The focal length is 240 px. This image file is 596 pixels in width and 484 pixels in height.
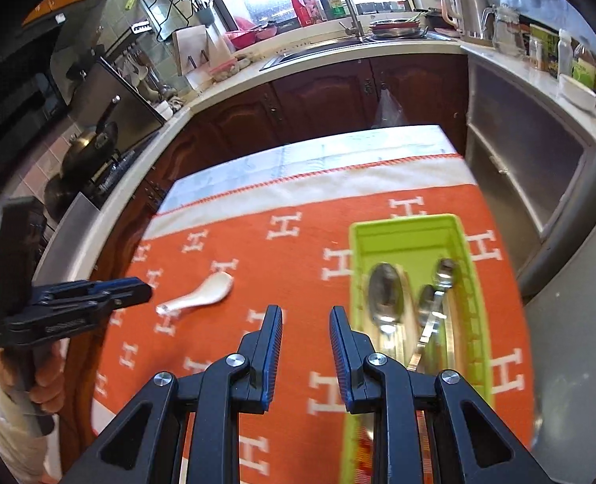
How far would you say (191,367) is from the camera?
0.263 metres

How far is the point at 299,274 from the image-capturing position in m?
0.292

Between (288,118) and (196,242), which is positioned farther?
(288,118)

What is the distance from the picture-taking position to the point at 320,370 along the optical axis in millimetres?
217

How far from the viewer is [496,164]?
537 millimetres

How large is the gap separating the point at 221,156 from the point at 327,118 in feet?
1.617

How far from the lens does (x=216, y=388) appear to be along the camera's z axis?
62mm

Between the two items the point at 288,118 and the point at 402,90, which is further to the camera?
the point at 288,118

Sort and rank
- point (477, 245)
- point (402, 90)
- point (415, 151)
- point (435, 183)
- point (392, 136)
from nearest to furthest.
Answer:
point (477, 245) < point (435, 183) < point (415, 151) < point (392, 136) < point (402, 90)

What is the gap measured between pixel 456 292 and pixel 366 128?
2.743 ft

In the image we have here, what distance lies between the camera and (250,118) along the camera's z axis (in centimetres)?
86.7

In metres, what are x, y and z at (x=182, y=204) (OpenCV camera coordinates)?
(-0.265, -0.089, 0.510)

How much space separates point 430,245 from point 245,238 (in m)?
0.256

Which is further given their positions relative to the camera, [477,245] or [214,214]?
[214,214]

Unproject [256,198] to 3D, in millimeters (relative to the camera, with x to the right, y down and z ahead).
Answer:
(-72, -75, 412)

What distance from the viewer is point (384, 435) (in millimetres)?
45

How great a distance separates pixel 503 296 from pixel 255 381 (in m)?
0.261

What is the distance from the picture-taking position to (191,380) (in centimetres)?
6.9

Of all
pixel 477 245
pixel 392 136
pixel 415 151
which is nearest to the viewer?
pixel 477 245

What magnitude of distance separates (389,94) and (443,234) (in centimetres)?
74.5

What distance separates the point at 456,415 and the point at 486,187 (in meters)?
0.982

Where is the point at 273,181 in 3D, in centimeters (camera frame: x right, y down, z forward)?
(-4.3, -10.9, 42.3)

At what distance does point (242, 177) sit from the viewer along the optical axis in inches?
18.86
